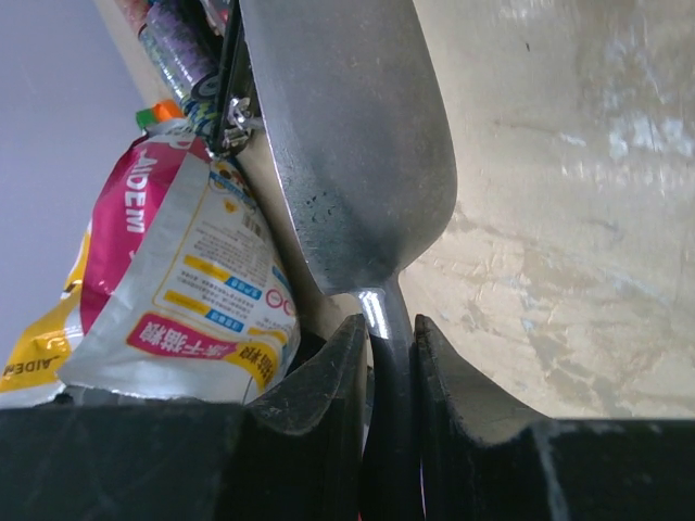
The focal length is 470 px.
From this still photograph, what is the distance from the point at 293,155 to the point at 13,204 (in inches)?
30.61

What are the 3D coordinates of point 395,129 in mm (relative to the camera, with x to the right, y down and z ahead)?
(11, -29, 104)

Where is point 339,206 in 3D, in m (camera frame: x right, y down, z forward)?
(-0.001, -0.012, 0.103)

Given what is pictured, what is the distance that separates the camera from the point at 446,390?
0.085 metres

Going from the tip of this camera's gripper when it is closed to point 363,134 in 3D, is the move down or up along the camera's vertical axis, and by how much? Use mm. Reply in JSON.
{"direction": "up", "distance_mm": 56}

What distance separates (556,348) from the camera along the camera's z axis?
0.241 m

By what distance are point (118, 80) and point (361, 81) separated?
2.579ft

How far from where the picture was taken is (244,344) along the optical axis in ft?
1.304

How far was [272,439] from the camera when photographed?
4.1 centimetres

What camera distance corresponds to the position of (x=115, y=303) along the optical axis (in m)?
0.366

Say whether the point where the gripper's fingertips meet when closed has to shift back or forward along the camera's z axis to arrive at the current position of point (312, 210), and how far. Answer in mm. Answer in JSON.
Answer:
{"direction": "back", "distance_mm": 44}

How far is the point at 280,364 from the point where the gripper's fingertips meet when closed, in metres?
0.295

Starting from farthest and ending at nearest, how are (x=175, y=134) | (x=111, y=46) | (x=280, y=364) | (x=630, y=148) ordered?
(x=111, y=46) → (x=175, y=134) → (x=280, y=364) → (x=630, y=148)

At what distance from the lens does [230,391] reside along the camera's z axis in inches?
14.57

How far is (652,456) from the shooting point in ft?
0.097

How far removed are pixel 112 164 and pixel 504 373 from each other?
70.9 centimetres

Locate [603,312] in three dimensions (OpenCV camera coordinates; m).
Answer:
(0.116, 0.023, 0.203)

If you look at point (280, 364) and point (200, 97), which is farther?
point (280, 364)

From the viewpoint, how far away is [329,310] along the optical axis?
50.6 cm

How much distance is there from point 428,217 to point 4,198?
79.0cm

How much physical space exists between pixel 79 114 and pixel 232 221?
0.462m

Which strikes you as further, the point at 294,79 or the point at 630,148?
the point at 630,148

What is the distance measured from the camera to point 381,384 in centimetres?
11.1

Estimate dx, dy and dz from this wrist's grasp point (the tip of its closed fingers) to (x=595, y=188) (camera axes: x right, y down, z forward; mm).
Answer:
(85, -57, 31)

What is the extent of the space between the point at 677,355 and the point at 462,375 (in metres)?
0.144

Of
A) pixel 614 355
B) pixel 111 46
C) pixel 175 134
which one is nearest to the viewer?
pixel 614 355
